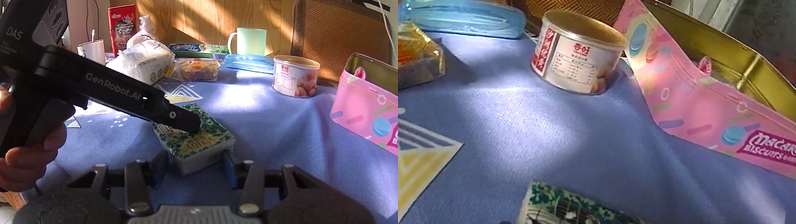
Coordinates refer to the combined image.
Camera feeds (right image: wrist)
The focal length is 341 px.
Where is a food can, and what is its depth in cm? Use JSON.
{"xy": [577, 52], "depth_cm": 29.5}
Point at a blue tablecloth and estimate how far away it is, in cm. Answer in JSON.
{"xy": [511, 129], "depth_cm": 24.4}
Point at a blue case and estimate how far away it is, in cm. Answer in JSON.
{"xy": [461, 18], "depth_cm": 33.8}
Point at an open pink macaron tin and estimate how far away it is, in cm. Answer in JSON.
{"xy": [730, 98], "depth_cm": 29.3}
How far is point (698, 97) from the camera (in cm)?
29.5
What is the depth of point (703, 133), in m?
0.32
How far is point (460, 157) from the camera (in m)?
0.20
